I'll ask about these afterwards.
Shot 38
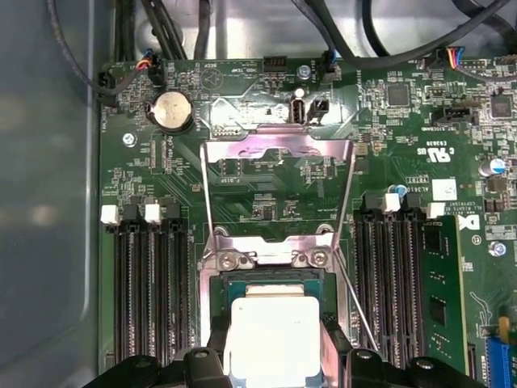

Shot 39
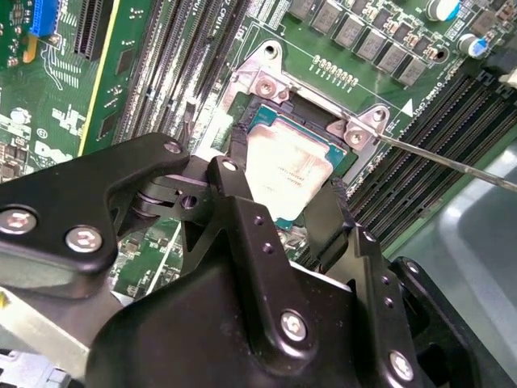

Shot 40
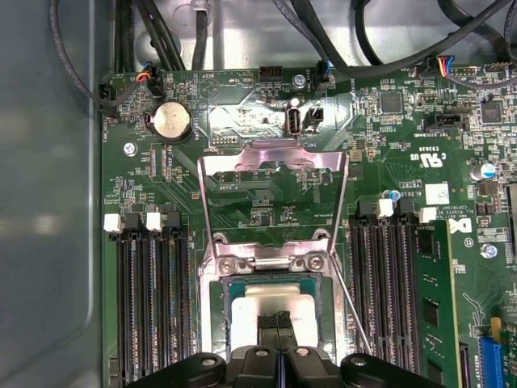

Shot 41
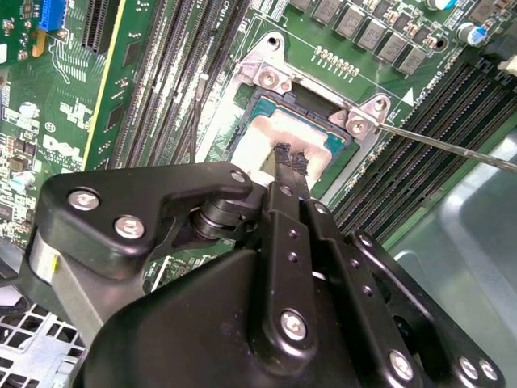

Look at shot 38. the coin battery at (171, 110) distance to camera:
16.7 cm
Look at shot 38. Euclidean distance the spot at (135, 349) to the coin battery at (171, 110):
12.3 cm
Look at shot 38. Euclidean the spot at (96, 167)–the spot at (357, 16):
17.5 cm
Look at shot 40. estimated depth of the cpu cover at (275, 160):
17.2 cm
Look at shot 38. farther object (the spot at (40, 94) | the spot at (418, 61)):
the spot at (418, 61)
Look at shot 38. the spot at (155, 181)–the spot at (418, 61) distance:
16.0 cm
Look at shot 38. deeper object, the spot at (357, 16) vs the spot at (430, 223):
the spot at (357, 16)
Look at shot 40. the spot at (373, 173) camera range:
17.8 cm
